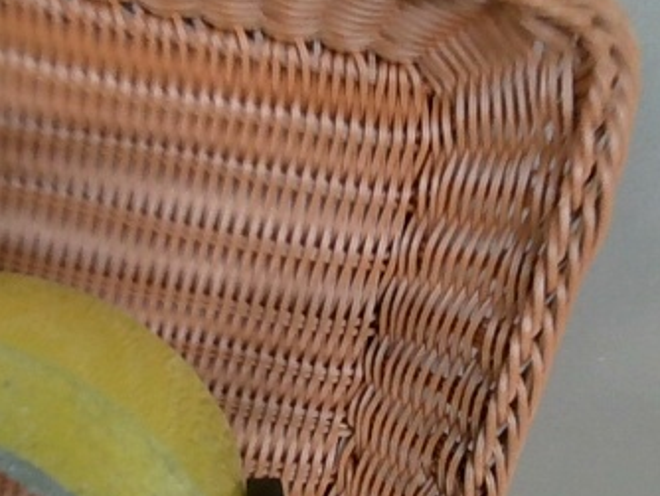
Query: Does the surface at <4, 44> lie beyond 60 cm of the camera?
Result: No
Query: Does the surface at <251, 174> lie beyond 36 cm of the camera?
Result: No
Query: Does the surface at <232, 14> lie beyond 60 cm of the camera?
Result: No
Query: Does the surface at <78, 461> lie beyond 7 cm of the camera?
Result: Yes
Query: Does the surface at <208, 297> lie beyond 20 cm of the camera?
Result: Yes
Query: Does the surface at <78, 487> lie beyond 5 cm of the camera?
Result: Yes
